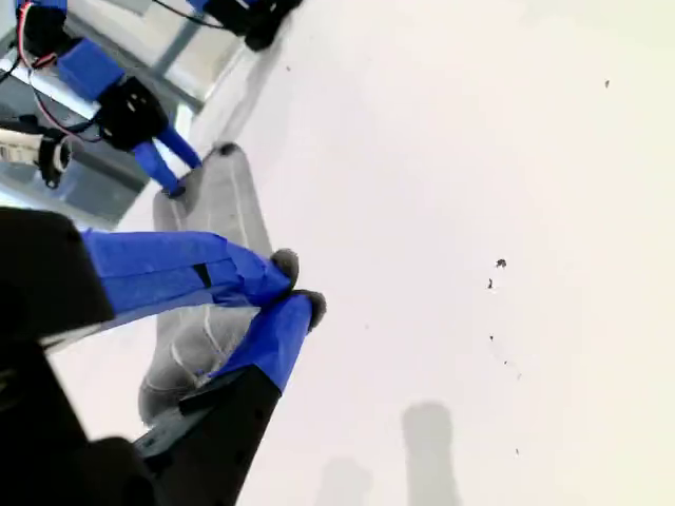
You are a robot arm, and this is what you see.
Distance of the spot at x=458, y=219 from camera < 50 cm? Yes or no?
Yes

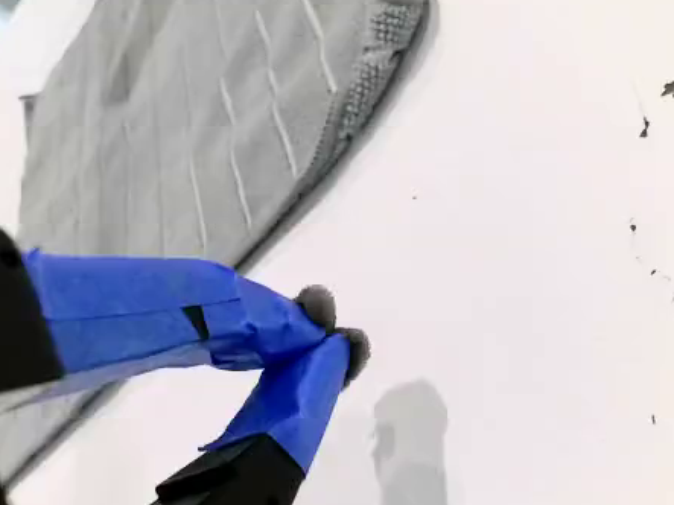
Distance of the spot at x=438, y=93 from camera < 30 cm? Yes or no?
Yes

